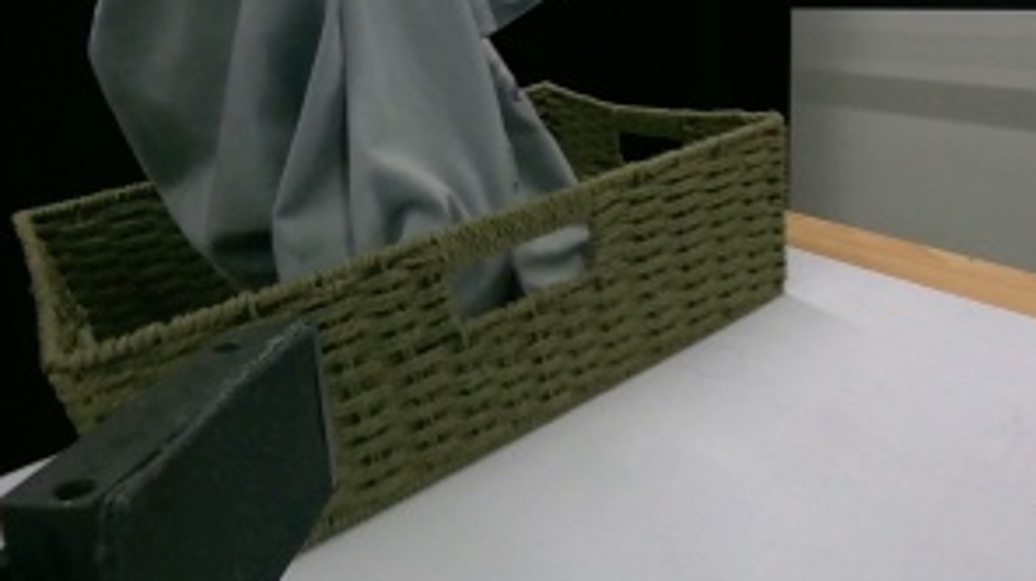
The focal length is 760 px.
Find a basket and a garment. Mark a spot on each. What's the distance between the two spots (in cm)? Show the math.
Basket: at (635, 264), depth ≈ 41.2 cm
Garment: at (323, 68), depth ≈ 32.1 cm
Difference in the image plane ≈ 15.6 cm
Depth difference = 41.2 − 32.1 = 9.1 cm
Total distance = √(difference in the image plane² + depth difference²) = √(15.6² + 9.1²) = 18.1 cm
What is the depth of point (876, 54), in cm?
159.9
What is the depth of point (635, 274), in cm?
41.3
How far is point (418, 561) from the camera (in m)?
0.322
